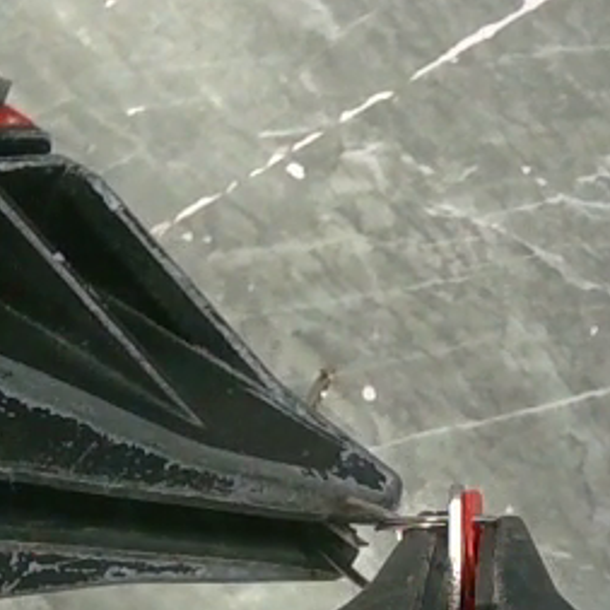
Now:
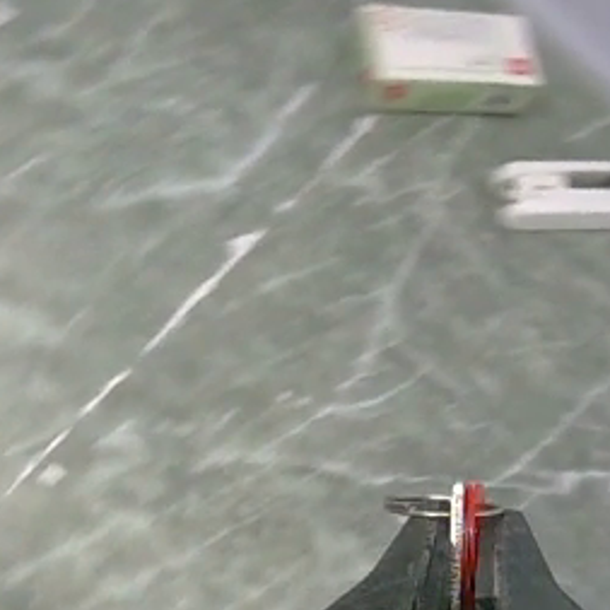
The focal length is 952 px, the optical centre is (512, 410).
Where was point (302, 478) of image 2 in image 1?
[517, 256]
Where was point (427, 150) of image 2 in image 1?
out of view
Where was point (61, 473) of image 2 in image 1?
[304, 172]
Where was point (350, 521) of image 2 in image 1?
[545, 314]
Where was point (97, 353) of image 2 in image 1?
[370, 63]
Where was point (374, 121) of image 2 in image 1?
out of view
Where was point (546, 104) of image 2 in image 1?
out of view
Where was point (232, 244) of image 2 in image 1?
out of view
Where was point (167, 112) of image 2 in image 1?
out of view
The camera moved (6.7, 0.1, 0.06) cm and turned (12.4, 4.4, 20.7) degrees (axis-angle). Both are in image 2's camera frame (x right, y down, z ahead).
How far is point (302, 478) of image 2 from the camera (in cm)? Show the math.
Same point in image 1: (517, 256)
Lens distortion: small
Without the rotation = (517, 256) rotated by (-12.4, -4.4, -20.7) degrees = (428, 480)
Parallax in x = 428 - 302 = 126 px
Pixels from centre = 428 - 512 = -84 px
Depth = (focal length * move right - pixels from centre * move ahead) / parallax = (952 * 6.7 - (-84) * 0.06) / 126 = (6378.4 - (-5.04)) / 126 = 6383.44 / 126 = 50.7 cm
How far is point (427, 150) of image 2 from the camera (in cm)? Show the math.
Same point in image 1: out of view, so can't triangulate
Depth ≈ 60.7 cm
